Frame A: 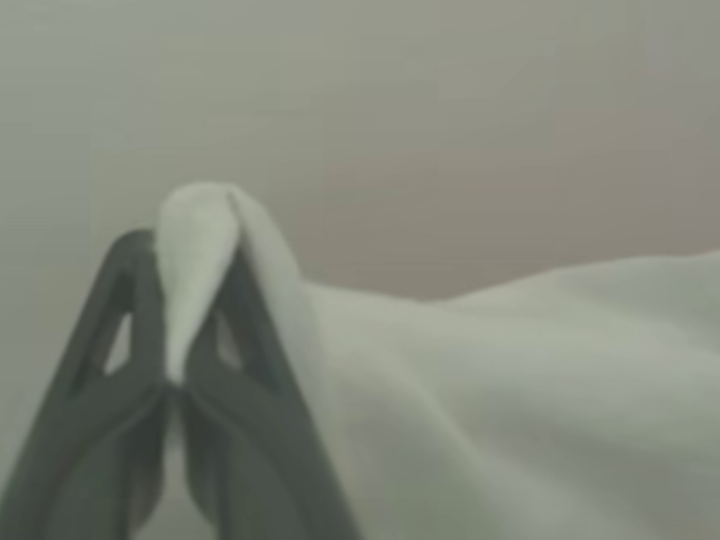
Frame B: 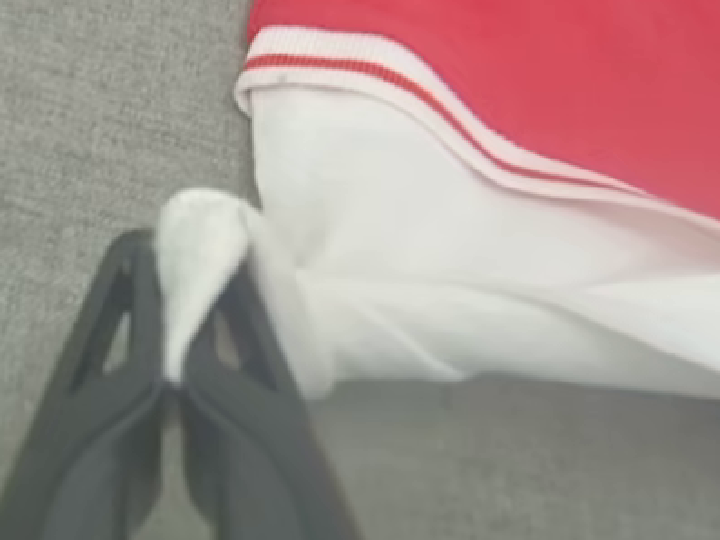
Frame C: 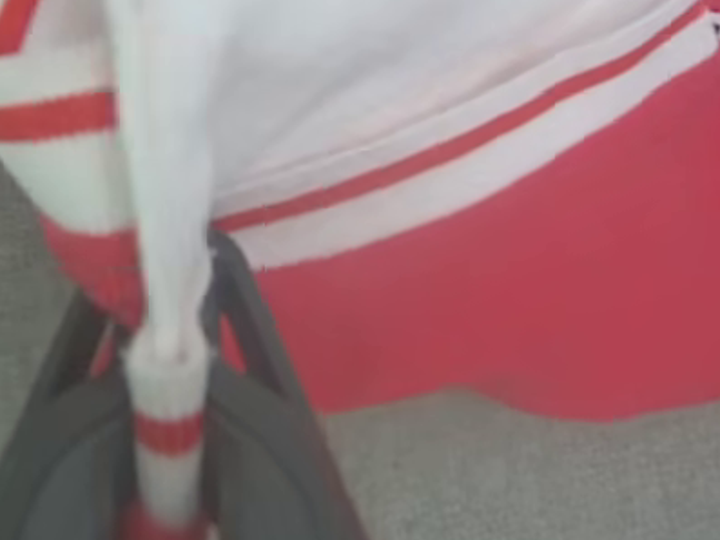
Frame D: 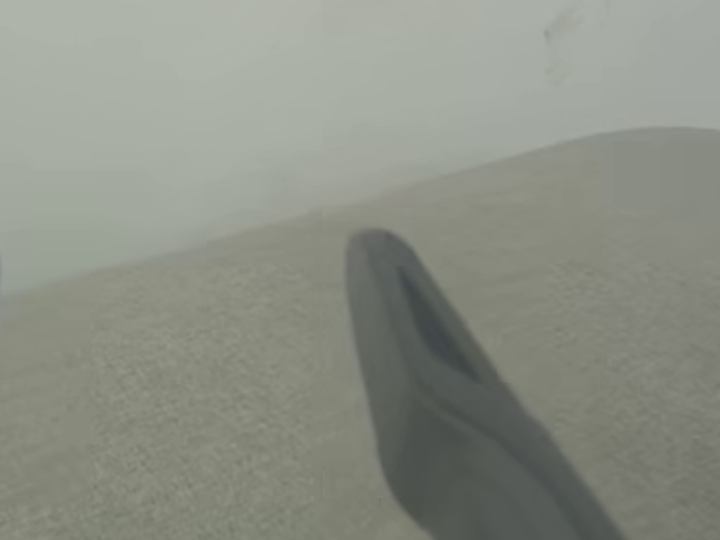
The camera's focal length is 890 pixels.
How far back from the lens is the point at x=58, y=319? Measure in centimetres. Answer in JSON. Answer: {"answer_cm": 35.2}
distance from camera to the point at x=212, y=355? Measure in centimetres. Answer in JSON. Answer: {"answer_cm": 33.6}
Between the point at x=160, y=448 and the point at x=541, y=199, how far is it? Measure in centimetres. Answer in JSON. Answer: {"answer_cm": 27.0}
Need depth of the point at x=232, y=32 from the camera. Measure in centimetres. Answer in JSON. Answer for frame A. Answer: {"answer_cm": 26.2}
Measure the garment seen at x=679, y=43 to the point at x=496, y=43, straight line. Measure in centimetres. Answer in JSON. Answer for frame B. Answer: {"answer_cm": 6.0}
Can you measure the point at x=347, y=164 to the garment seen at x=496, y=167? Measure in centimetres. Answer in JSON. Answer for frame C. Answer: {"answer_cm": 2.8}
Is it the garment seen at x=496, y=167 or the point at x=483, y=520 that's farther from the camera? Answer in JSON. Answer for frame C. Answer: {"answer": "point at x=483, y=520"}
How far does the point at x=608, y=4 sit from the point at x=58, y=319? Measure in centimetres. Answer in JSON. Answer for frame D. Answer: {"answer_cm": 59.3}
